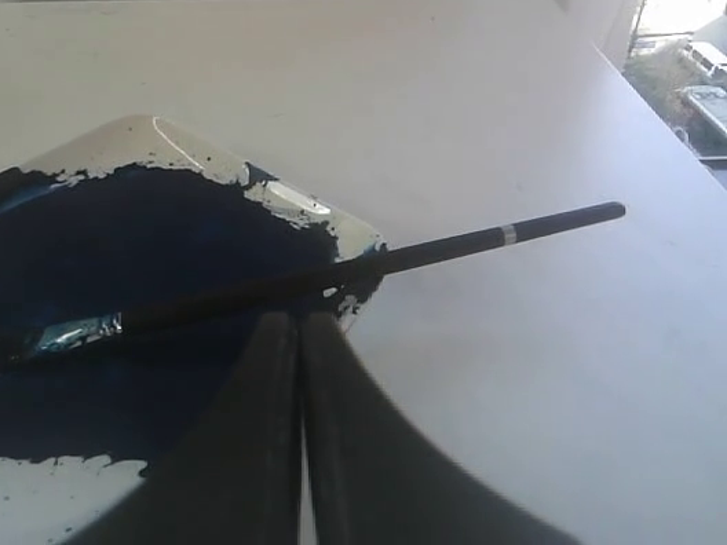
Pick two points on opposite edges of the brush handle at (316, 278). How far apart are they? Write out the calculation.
Physical size ≈ 23.9 cm
Opposite edges: (123, 326), (621, 203)
Apparent size = √((621 − 123)² + (326 − 203)²) = 513 px
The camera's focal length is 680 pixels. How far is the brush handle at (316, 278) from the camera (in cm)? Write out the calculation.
Distance from the camera = focal length × physical size ÷ apparent size = 680 × 23.9 ÷ 513 = 31.7 cm
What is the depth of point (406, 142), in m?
0.468
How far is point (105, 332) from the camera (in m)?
0.314
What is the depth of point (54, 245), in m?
0.380
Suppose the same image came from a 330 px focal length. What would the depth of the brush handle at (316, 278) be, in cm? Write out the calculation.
Distance from the camera = focal length × physical size ÷ apparent size = 330 × 23.9 ÷ 513 = 15.4 cm
